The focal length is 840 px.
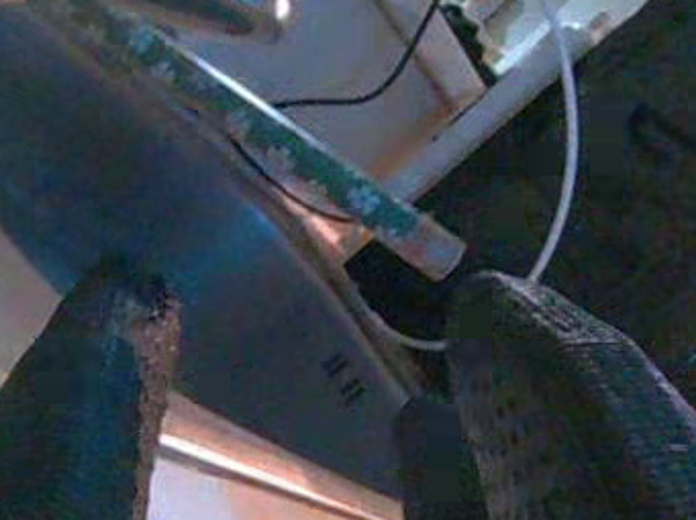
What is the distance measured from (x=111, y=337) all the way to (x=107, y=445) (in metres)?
0.014

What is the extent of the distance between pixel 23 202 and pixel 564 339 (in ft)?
1.729

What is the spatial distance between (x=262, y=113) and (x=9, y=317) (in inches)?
4.87

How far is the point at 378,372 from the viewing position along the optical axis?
64.2 cm

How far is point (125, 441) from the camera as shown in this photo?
7.0 cm

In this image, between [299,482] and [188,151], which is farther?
[188,151]

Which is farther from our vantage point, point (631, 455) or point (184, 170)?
point (184, 170)

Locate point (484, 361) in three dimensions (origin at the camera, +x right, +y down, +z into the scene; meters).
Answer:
(0.014, 0.011, 0.092)

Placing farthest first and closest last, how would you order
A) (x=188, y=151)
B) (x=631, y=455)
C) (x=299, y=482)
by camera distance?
(x=188, y=151) → (x=299, y=482) → (x=631, y=455)

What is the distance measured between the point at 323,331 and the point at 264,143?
0.556 metres

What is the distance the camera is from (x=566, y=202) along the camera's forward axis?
23.46 inches

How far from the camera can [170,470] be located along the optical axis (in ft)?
0.748

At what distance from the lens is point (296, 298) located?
0.676m

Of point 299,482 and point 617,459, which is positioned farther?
point 299,482

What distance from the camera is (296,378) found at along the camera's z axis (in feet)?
2.162

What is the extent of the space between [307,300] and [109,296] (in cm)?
58.9

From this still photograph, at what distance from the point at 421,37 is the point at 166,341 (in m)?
0.692

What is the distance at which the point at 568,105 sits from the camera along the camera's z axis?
569 millimetres

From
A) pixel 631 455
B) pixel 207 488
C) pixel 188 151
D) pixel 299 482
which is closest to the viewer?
pixel 631 455

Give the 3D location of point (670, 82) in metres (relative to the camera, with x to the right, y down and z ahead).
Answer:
(0.263, -0.146, 0.713)

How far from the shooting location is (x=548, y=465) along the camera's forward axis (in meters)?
0.076

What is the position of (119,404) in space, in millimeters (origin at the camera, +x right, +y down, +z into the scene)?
(-21, 13, 72)

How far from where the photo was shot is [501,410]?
0.086 meters
